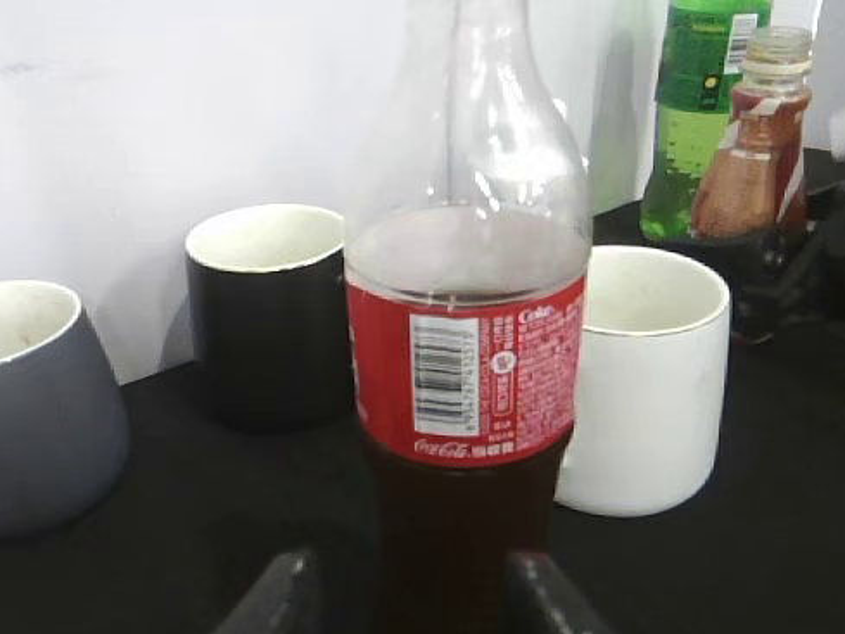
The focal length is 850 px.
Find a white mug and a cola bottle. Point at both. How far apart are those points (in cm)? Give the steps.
White mug: pixel (654, 353), depth ≈ 31.1 cm
Cola bottle: pixel (465, 215), depth ≈ 18.4 cm
Offset across the image ≈ 8.4 cm
Depth offset = 31.1 - 18.4 = 12.7 cm
Straight-line distance = sqrt(offset across the image^2 + depth offset^2) = sqrt(8.4^2 + 12.7^2) = 15.2 cm
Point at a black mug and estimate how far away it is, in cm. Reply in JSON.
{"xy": [270, 320], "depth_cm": 38.4}
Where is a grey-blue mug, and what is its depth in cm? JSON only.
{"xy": [0, 396], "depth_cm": 31.9}
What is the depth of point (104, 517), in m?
0.36
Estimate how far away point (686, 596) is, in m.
0.31
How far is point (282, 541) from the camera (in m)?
0.34
